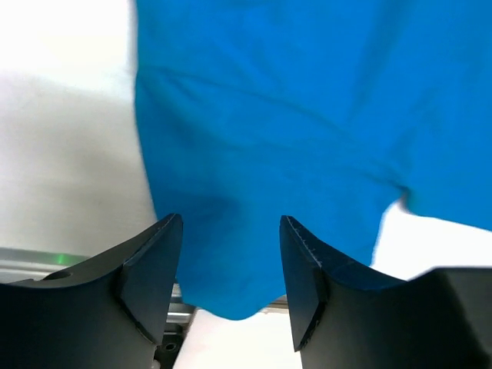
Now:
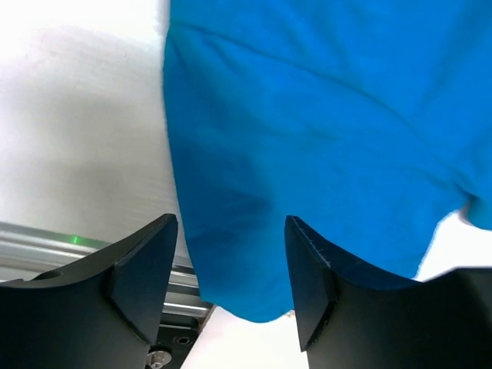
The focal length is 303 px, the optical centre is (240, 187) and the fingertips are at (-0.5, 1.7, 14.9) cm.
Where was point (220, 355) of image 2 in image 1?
[204, 359]
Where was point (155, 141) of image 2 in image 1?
[132, 164]
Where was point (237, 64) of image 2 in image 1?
[196, 95]
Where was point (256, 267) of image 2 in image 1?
[229, 269]
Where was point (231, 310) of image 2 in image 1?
[212, 310]
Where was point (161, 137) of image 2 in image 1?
[137, 160]
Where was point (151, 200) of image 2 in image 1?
[130, 215]
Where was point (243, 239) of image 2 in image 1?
[217, 243]
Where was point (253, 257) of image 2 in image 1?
[228, 259]
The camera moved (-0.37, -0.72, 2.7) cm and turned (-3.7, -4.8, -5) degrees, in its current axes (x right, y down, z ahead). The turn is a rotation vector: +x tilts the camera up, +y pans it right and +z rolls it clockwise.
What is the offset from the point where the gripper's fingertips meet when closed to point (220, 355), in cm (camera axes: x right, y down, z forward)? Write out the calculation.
Match in image 1: (204, 359)
Lens distortion: small
Without the rotation = (204, 359) rotated by (3.7, 4.8, 5) degrees = (217, 330)
Disparity in y = 330 − 355 = -25 px
Pixels from centre = 330 − 187 = 143 px
Depth = (focal length × move down − pixels from centre × move ahead) ÷ disparity = (303 × (-0.72) − 143 × 2.7) ÷ (-25) = (-218.16 − 386.1) ÷ (-25) = -604.26 ÷ (-25) = 24.2 cm
Right of the camera ≈ -1.6 cm
Down from the camera ≈ 13.6 cm
Offset = (right, down, depth) − fingertips = (-1.6, 13.6, 24.2) − (-0.5, 1.7, 14.9) = (-1.1, 11.9, 9.3) cm
Would the fingertips close on that exact spot? no
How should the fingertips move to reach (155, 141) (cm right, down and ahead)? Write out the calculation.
Match in image 1: (132, 164)
Lens distortion: small
Without the rotation = (132, 164) rotated by (3.7, 4.8, 5) degrees = (162, 137)
Disparity in x = 162 − 155 = 7 px, too small to triangulate
Depth ≈ 14.5 cm
Right of the camera = (x − centre x) × depth ÷ focal length = (155 − 240) × 14.5 ÷ 303 = -4.1 cm
Down from the camera = (y − centre y) × depth ÷ focal length = (141 − 187) × 14.5 ÷ 303 = -2.2 cm
Offset = (right, down, depth) − fingertips = (-4.1, -2.2, 14.5) − (-0.5, 1.7, 14.9) = (-3.6, -3.9, -0.4) cm
Would the fingertips close on that exact spot? no
